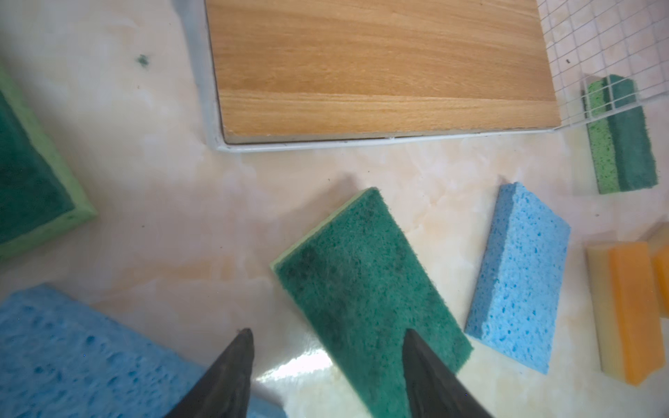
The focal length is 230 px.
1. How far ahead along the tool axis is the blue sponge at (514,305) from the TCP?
approx. 6.0 cm
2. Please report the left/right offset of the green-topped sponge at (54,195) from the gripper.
9.6 cm left
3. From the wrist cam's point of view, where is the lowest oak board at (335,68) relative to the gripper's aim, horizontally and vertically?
0.8 cm right; 9.5 cm up
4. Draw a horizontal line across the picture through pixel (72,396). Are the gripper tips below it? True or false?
false
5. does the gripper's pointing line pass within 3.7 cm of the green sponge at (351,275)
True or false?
true
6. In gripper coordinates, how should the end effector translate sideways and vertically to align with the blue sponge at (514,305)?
14.0 cm right; 4.8 cm down
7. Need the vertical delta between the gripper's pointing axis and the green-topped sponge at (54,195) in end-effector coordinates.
5.4 cm up
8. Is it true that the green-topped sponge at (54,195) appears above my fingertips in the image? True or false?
true
